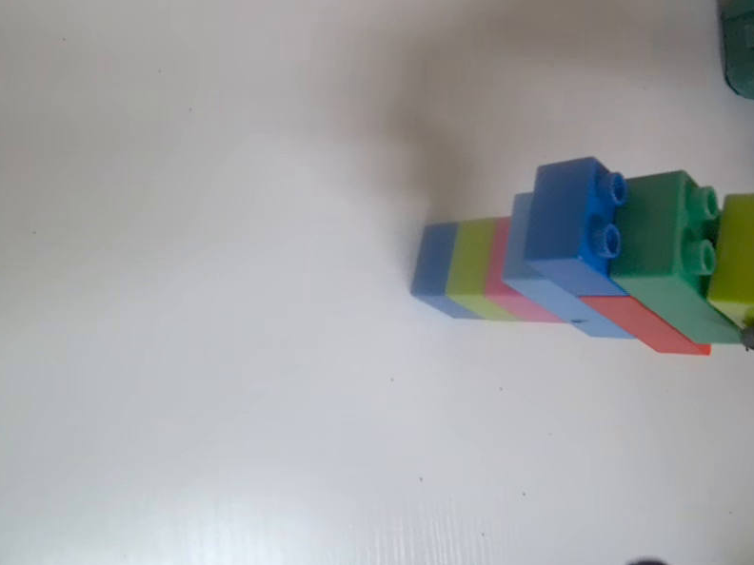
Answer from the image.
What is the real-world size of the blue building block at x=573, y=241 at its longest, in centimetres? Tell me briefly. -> 4.3 cm.
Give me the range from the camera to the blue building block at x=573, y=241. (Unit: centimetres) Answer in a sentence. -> Its depth is about 20.3 cm.
